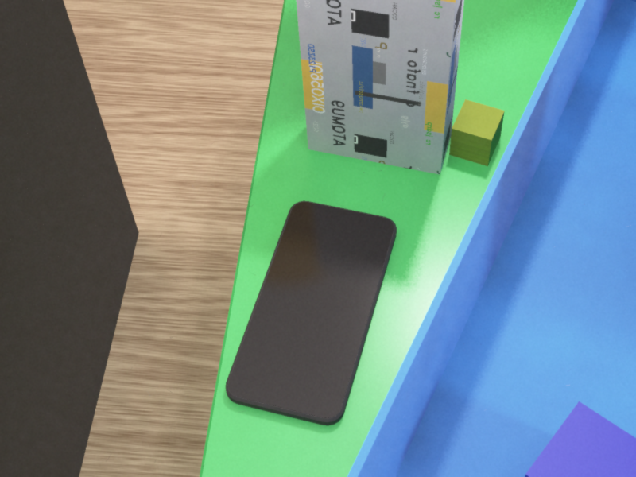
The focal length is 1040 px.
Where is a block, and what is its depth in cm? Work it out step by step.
Position in the image: (476, 132)
Edge pixels: (467, 160), (484, 105)
Size in the image = √((484 − 467)² + (160 − 105)²) = 58 px
Physical size ≈ 4.1 cm
Distance = focal length × physical size / size in the image = 1040 × 4.1 / 58 = 73.5 cm
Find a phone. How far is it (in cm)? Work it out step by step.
Position in the image: (312, 313)
Edge pixels: (258, 295), (368, 327)
Size in the image = √((368 − 258)² + (327 − 295)²) = 115 px
Physical size ≈ 7.6 cm
Distance = focal length × physical size / size in the image = 1040 × 7.6 / 115 = 68.7 cm
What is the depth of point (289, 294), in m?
0.68
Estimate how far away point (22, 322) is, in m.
1.26
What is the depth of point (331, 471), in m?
0.62
